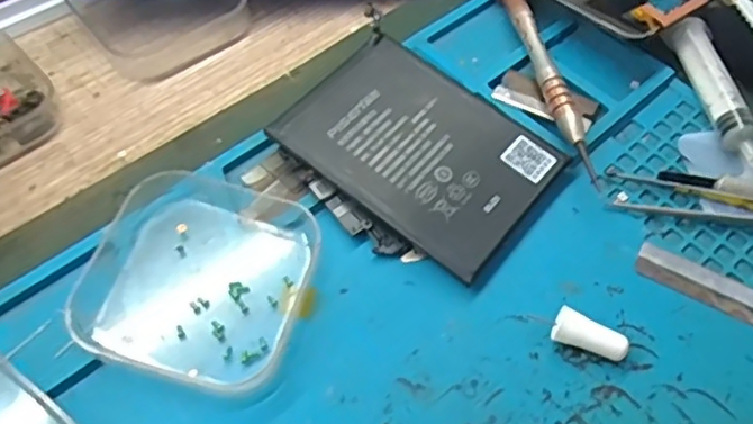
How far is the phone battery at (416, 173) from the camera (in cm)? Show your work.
Opposite edges: (320, 82), (514, 227)
True span ≈ 8.7 cm
Span in the image = √((514 - 320)² + (227 - 82)²) = 242 px
Focal length ≈ 670 px
Distance = focal length · true span / span in the image = 670 · 8.7 / 242 = 24.1 cm
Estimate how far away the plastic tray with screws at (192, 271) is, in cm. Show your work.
Opposite edges: (93, 253), (298, 317)
True span ≈ 6.7 cm
Span in the image = √((298 - 93)² + (317 - 253)²) = 215 px
Distance = focal length · true span / span in the image = 670 · 6.7 / 215 = 20.9 cm
